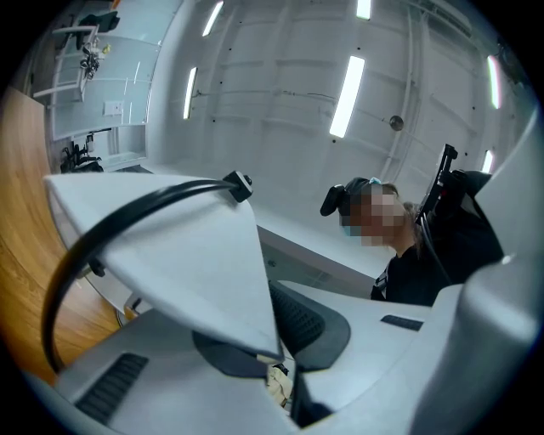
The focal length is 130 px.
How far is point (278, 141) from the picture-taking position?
7.793ft

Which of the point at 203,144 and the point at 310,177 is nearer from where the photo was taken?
the point at 310,177

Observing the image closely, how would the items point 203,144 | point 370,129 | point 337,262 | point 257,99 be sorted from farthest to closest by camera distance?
point 203,144 → point 257,99 → point 370,129 → point 337,262

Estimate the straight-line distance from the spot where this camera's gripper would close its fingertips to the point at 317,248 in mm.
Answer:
1516

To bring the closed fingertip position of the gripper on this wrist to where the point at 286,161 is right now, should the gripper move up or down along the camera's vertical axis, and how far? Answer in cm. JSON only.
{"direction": "up", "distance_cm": 120.1}

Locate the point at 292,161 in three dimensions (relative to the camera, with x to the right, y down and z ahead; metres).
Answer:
(0.433, -1.125, 2.408)

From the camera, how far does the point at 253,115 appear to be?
232.8 centimetres

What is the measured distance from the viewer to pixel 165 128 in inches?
105.59

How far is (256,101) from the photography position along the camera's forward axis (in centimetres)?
216.7

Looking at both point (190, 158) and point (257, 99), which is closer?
point (257, 99)

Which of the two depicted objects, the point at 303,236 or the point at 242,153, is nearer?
the point at 303,236

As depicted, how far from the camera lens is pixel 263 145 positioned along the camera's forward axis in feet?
8.29

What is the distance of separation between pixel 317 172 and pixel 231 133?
2190 mm

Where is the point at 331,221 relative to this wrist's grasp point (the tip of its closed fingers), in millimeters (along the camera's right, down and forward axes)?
(1069, 16, 2031)

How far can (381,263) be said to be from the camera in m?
1.43

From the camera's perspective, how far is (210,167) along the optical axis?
3.09 m

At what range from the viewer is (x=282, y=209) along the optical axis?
2194mm

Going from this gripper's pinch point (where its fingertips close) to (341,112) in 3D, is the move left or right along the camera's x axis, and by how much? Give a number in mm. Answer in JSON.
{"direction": "right", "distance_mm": 797}

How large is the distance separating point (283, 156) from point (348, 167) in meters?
1.27

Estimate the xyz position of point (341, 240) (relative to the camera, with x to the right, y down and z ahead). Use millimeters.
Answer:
(1049, 339, 1762)

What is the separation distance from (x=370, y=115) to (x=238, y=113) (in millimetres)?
2646

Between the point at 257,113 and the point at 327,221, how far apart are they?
2626 millimetres

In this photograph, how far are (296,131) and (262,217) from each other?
1.79 meters

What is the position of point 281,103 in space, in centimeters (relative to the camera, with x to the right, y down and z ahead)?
(21.1, -224.8, 202.1)

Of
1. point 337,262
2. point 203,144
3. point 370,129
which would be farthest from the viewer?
point 203,144

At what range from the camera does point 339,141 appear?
1885 mm

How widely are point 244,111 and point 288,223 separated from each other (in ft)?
8.68
